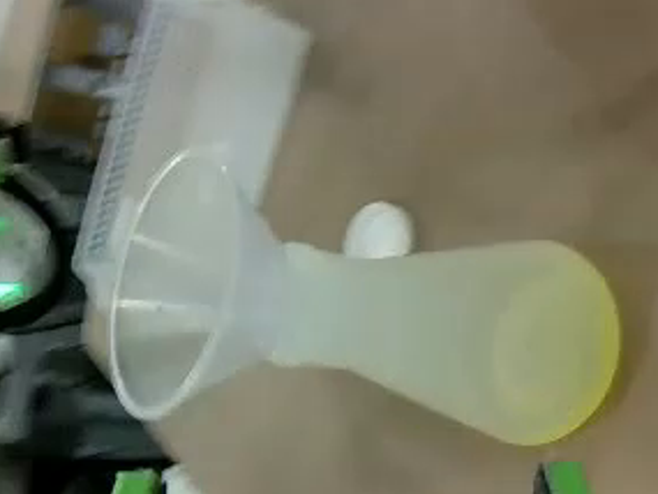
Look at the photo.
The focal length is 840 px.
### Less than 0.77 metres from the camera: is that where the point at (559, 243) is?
Yes

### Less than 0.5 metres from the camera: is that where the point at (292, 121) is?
No

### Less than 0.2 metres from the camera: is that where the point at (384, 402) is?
No

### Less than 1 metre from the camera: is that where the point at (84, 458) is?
No

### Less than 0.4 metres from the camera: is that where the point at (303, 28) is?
No

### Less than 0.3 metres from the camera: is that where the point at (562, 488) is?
Yes

